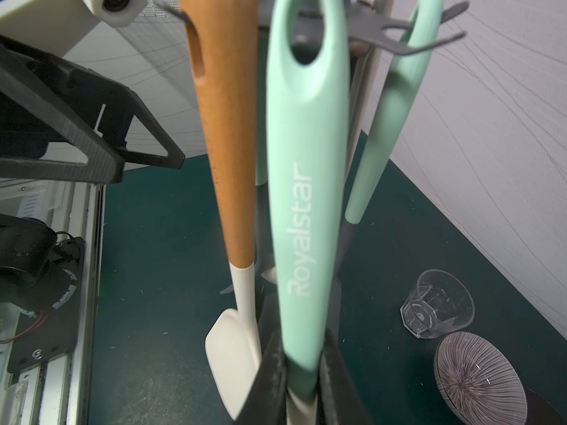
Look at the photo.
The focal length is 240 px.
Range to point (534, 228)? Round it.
It's 42 centimetres away.
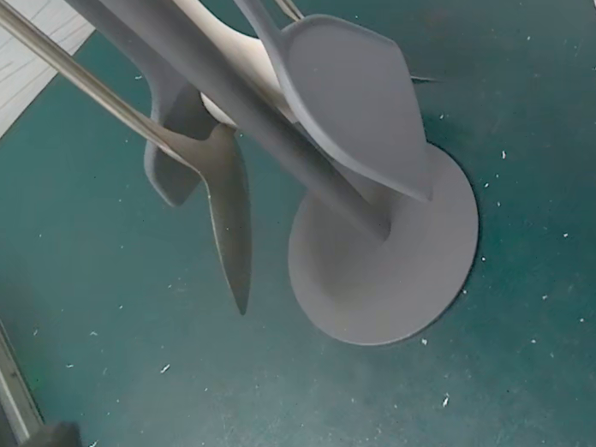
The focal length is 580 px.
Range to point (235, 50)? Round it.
It's 28 centimetres away.
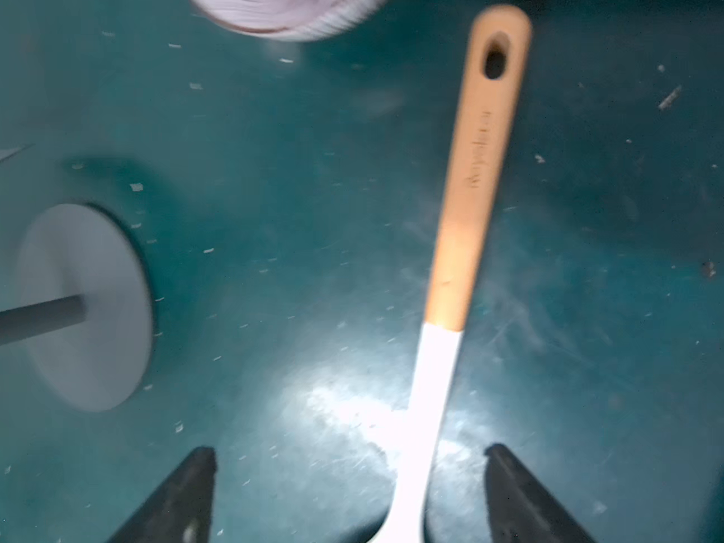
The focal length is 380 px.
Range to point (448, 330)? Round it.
It's 17 centimetres away.
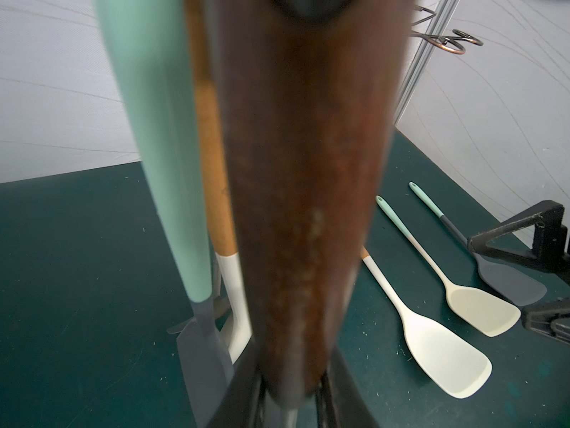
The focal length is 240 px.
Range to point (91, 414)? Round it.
It's 29 centimetres away.
